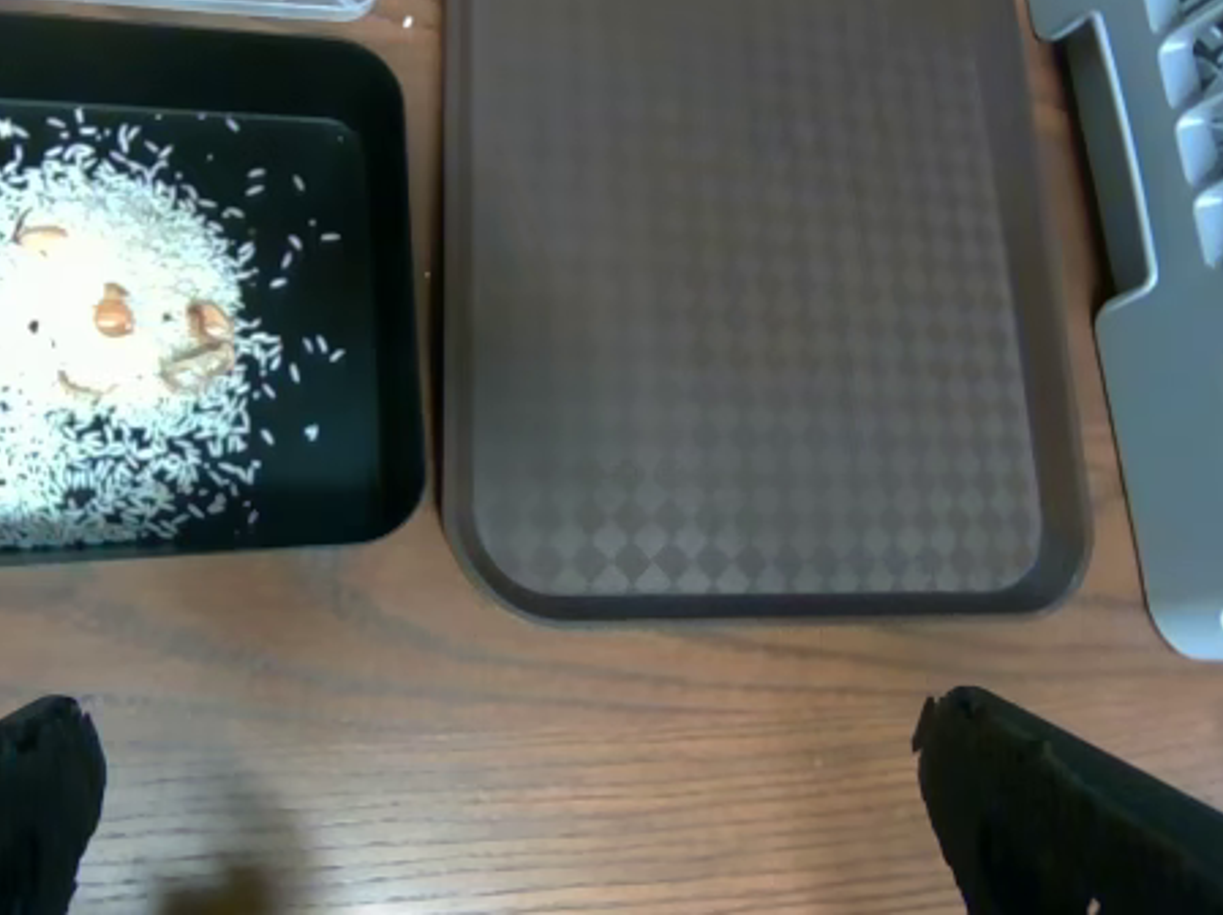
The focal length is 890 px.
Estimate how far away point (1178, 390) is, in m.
0.403
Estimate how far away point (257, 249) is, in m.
0.339
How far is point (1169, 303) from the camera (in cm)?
40.8
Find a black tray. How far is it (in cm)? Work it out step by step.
Pixel: (360, 467)
Endpoints: (2, 16), (26, 557)
Size in pixels = sqrt((26 - 2)**2 + (557 - 16)**2) = 542 px
Actual size ~ 18.6 cm
Distance = focal length * actual size / size in pixels = 890 * 18.6 / 542 = 30.5 cm
